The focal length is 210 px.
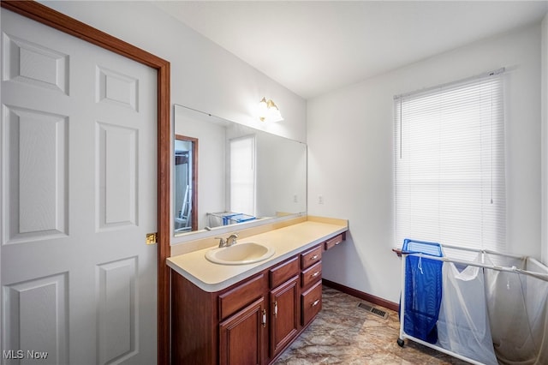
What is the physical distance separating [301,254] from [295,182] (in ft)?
3.76

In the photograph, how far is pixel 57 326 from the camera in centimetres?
107

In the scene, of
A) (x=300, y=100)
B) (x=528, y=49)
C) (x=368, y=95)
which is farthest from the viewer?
(x=300, y=100)

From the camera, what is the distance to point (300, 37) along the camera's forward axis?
5.46ft

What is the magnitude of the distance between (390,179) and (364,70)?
118 cm

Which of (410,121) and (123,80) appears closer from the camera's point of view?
(123,80)

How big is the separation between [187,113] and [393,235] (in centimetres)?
226

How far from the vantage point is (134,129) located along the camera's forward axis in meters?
1.33

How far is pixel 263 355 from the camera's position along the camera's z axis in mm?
1382

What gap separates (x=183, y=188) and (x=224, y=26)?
1.26 meters

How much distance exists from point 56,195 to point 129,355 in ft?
3.49

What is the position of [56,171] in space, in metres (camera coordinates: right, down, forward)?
(-1.13, -0.06, 1.07)

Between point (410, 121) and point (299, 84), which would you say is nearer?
point (410, 121)

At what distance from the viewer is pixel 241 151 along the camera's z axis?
6.56 ft

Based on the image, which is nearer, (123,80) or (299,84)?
(123,80)

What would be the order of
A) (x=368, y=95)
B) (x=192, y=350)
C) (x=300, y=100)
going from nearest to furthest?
(x=192, y=350)
(x=368, y=95)
(x=300, y=100)

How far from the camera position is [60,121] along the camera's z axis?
1.08 m

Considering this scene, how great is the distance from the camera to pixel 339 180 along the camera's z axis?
252 cm

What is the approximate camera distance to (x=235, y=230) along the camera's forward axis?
6.19ft

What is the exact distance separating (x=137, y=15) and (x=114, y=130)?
2.49ft

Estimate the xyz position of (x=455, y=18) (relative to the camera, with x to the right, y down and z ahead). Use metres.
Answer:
(1.31, -1.18, 1.48)

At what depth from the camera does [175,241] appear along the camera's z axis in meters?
1.48

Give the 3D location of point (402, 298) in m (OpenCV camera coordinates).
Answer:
(1.06, 0.95, 1.69)
